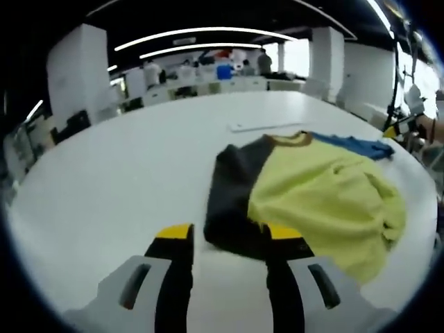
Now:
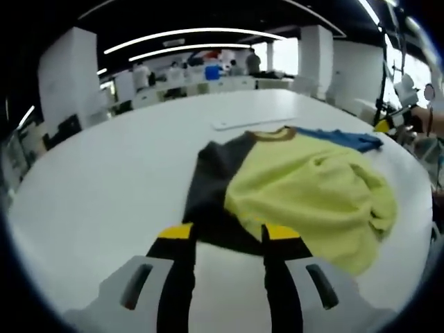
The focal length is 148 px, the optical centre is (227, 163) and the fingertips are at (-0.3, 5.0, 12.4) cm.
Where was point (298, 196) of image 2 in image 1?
[318, 204]
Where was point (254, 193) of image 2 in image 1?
[275, 201]
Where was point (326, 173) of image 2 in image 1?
[345, 182]
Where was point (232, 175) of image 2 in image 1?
[253, 182]
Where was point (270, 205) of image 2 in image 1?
[292, 213]
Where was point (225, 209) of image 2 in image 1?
[248, 217]
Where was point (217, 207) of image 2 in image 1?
[240, 215]
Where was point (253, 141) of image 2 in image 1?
[271, 145]
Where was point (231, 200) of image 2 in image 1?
[254, 207]
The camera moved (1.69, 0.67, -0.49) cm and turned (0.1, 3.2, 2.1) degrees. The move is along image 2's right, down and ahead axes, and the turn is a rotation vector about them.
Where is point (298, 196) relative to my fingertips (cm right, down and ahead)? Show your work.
Match in image 1: (318, 204)
Lens distortion: too large to triangulate
Depth by eye ≈ 14.6 cm
Right of the camera ≈ 7.8 cm
Down from the camera ≈ 3.7 cm
From the fingertips = (right, down, depth) − fingertips = (7.8, 3.7, 14.6) − (-0.3, 5.0, 12.4) = (8.1, -1.3, 2.2) cm
Would closing now pinch that exact spot? no
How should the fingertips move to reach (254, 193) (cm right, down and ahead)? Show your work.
Match in image 1: (275, 201)
Lens distortion: too large to triangulate
Depth by eye ≈ 16.6 cm
Right of the camera ≈ 3.1 cm
Down from the camera ≈ 3.6 cm
From the fingertips = (right, down, depth) − fingertips = (3.1, 3.6, 16.6) − (-0.3, 5.0, 12.4) = (3.4, -1.4, 4.2) cm
Would closing now pinch that exact spot? no
